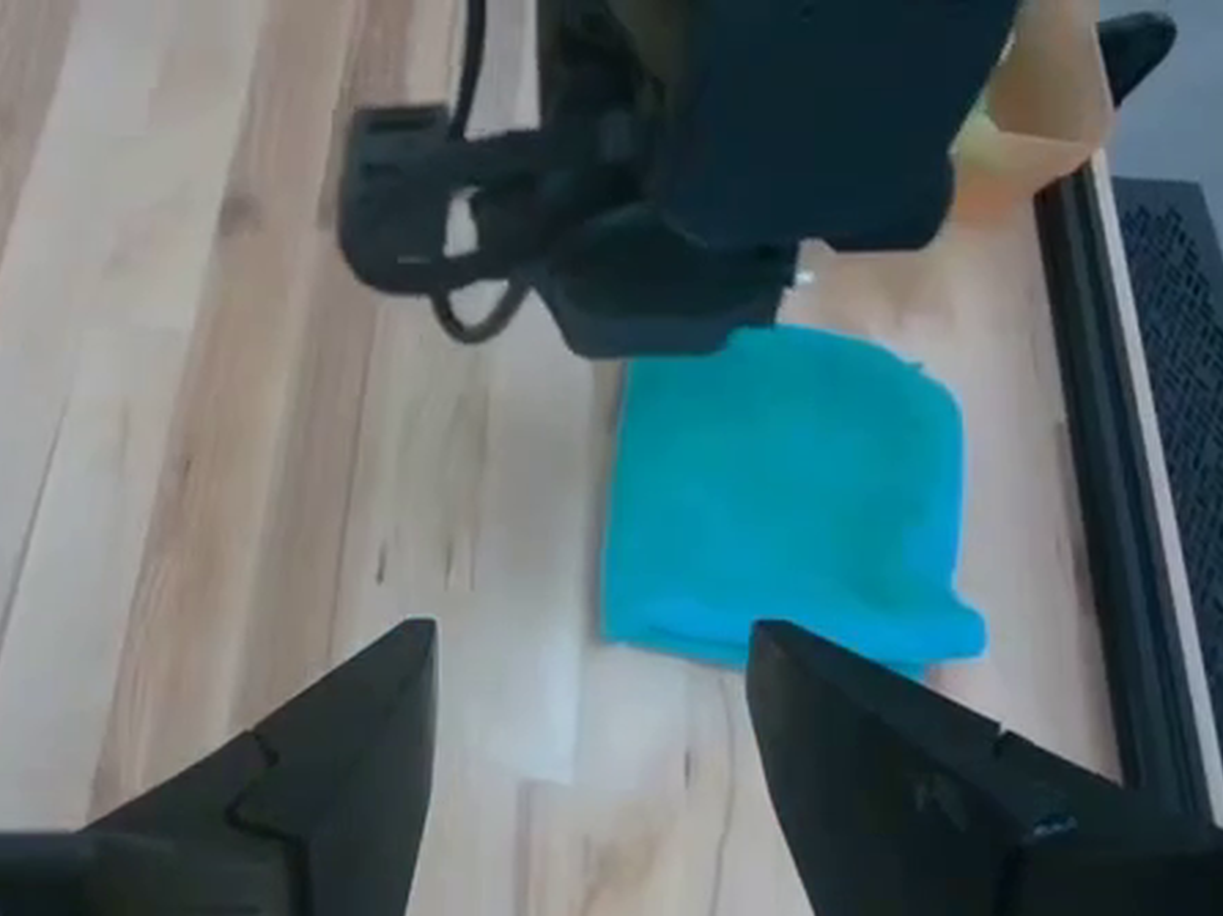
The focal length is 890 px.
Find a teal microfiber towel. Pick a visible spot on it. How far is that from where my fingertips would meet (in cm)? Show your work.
Where the fingertips would meet: pixel (597, 651), depth ~ 10.9 cm
Teal microfiber towel: pixel (785, 519), depth ~ 36.9 cm
Forward = object depth - fingertip depth = 36.9 - 10.9 = 26.0 cm
Right of the fingertips ~ 10.3 cm
Down from the fingertips ~ -1.0 cm
Straight-line distance = sqrt(forward**2 + right**2 + down**2) = sqrt(26.0**2 + 10.3**2 + (-1.0)**2) = 28.0 cm
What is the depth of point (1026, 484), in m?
0.40
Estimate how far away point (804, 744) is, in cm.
8.8
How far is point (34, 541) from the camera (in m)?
0.35
